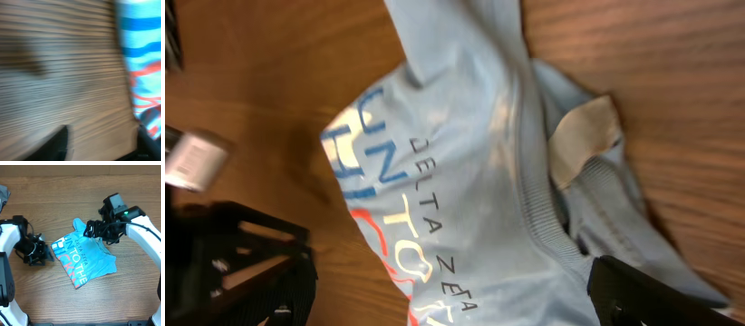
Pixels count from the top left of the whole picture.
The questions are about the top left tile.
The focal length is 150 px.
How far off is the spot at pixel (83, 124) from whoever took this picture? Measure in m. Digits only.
0.170

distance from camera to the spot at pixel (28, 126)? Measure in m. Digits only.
0.137

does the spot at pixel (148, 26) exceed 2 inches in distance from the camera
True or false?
true

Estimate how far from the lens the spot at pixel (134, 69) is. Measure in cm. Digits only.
12.7

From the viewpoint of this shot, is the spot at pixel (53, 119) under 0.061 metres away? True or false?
false

